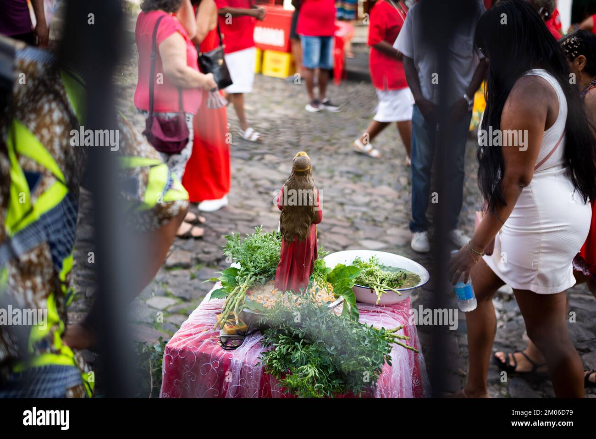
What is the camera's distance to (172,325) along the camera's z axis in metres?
3.58

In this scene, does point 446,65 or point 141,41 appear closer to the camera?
point 446,65

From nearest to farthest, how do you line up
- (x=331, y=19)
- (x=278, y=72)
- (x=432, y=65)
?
(x=432, y=65), (x=331, y=19), (x=278, y=72)

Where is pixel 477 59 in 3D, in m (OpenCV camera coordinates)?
(1.24, -1.10, 4.01)

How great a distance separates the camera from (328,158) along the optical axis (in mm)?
6625

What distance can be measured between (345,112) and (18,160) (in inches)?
282

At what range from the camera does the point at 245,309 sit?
232 centimetres

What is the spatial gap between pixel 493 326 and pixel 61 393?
79.9 inches

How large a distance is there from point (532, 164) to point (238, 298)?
1318 millimetres

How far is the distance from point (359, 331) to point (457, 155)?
2.27 m

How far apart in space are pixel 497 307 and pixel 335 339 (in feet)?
7.32

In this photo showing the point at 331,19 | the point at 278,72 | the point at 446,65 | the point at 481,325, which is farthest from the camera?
the point at 278,72

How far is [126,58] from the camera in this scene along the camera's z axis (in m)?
2.05

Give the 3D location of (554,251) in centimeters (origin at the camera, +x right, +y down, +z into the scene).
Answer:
(111, 14, 251)

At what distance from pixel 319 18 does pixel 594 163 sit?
20.2 feet

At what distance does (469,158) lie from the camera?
21.6 ft

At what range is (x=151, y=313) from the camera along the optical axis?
367 cm

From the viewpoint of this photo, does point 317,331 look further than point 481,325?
No

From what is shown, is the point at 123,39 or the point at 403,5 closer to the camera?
the point at 123,39

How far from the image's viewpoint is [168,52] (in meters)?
3.68

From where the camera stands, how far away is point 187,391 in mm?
2371

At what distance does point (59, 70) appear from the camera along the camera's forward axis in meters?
1.58

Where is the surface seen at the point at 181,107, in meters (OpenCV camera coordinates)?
(-0.80, -0.77, 3.96)
